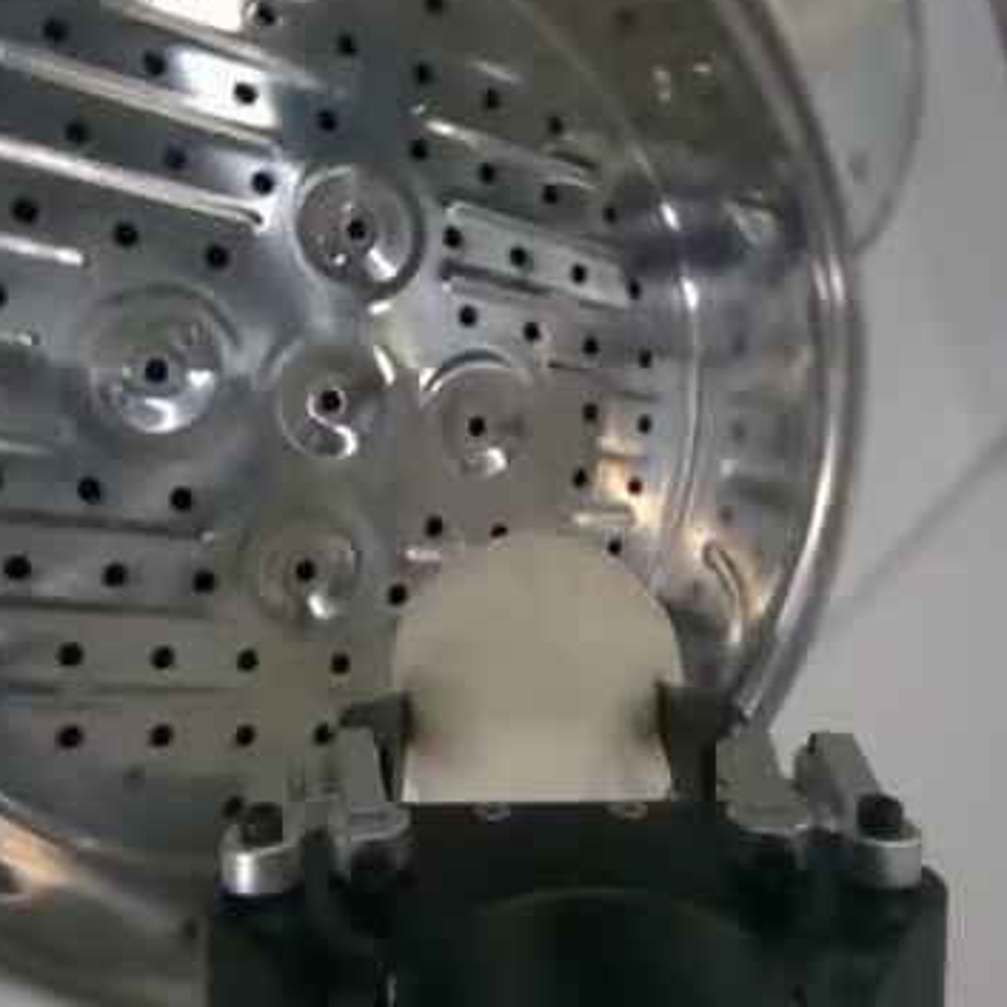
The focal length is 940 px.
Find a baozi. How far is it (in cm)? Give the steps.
Position in the image: (529, 671)
Endpoints: (392, 664), (680, 664)
Size in pixels = 680 - 392 = 288 px
Physical size ≈ 7.3 cm
Distance = focal length × physical size / size in pixels = 940 × 7.3 / 288 = 23.8 cm
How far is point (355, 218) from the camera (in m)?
0.278
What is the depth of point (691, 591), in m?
0.322
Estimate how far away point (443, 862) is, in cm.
14.7
